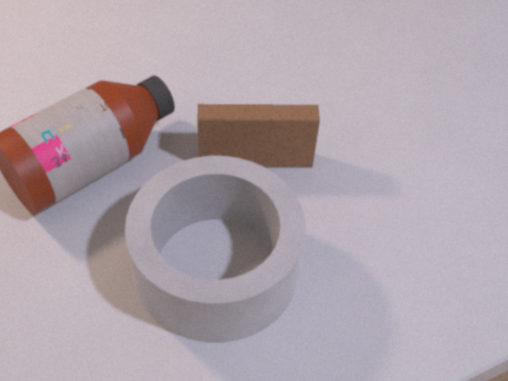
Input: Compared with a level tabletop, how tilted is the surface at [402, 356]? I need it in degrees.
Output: 0
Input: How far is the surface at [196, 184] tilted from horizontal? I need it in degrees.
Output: 90
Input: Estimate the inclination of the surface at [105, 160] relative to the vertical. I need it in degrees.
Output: 3
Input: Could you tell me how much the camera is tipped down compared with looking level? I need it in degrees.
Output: 52
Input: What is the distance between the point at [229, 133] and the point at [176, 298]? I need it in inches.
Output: 5
